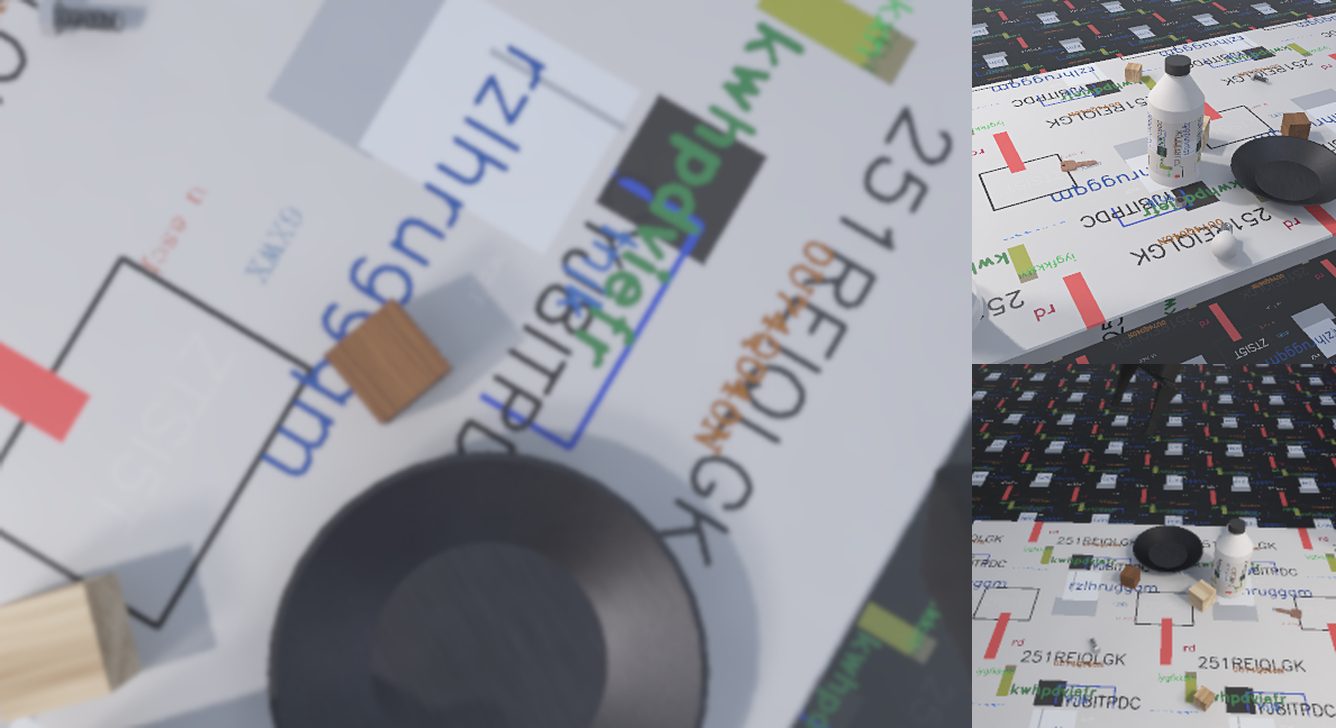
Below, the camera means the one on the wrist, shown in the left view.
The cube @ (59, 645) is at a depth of 43.5 centimeters.
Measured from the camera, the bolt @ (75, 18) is 47.0 centimeters away.
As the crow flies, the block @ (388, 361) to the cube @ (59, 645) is 14.1 centimeters.
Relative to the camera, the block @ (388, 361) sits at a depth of 44.2 centimeters.
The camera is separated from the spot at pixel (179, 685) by 47.0 centimeters.
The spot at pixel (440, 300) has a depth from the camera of 47.2 centimeters.
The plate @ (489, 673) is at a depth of 46.3 centimeters.
